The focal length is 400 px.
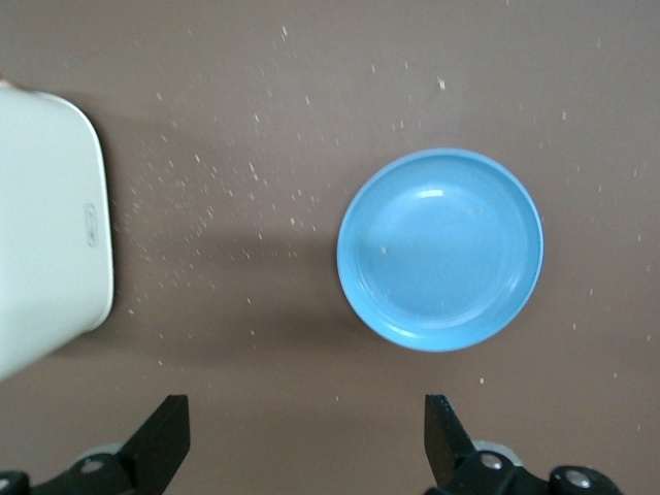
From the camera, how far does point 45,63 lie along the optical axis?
0.373 m

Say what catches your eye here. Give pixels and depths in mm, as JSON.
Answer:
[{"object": "toaster", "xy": [47, 227], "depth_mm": 307}, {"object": "blue plate", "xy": [440, 251], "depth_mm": 402}]

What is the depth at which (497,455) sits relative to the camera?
0.345ft

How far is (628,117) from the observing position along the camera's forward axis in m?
0.382

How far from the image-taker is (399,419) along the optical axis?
45.0 centimetres

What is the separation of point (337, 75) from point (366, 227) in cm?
14.6

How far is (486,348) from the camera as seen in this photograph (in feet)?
1.417

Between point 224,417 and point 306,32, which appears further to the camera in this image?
point 224,417

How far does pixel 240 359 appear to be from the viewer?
1.426 feet

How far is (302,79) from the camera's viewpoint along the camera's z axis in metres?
0.376

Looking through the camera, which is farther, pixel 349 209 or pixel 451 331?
pixel 451 331

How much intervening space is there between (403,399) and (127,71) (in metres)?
0.438

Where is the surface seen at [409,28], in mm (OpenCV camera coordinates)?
(71, -207, 367)

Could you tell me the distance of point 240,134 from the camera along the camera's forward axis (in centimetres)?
38.6

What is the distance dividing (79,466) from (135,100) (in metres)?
0.363

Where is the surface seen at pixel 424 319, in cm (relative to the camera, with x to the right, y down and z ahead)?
(9.4, 7.0, 41.6)

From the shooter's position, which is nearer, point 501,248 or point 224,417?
point 501,248

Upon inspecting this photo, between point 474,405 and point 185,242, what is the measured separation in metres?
0.362
